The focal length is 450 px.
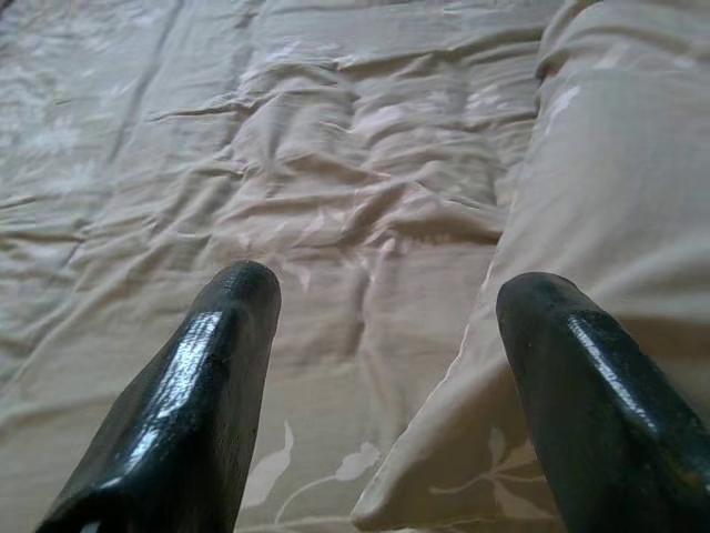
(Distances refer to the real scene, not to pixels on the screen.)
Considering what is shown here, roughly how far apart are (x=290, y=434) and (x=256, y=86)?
473 mm

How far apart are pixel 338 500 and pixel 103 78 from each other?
68.0 centimetres

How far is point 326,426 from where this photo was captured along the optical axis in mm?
315

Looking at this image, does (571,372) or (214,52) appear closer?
(571,372)

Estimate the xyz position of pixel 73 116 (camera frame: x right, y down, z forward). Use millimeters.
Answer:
(-386, -203, 604)

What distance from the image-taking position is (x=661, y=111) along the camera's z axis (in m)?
0.32

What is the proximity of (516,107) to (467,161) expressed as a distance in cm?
11.7

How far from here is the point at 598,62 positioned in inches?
15.58

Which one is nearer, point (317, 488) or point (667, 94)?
point (317, 488)

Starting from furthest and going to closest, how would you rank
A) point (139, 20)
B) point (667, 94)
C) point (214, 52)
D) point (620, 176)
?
point (139, 20) > point (214, 52) > point (667, 94) > point (620, 176)

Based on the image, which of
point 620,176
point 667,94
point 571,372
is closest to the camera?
point 571,372

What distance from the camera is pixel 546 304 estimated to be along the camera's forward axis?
0.09 m

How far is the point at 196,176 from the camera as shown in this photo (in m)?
0.50

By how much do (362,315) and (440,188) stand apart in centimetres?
16.6

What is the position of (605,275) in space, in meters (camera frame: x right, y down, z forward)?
(0.128, 0.005, 0.232)

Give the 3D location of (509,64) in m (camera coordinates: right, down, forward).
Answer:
(0.198, -0.264, 0.586)

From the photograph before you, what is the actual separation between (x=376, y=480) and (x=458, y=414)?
67mm

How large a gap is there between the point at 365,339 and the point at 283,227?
14.8 centimetres

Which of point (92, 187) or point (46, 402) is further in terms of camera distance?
point (92, 187)

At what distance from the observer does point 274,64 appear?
0.63m

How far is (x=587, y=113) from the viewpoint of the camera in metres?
0.35

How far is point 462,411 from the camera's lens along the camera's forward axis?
9.16 inches

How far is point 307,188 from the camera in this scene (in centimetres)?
46.8
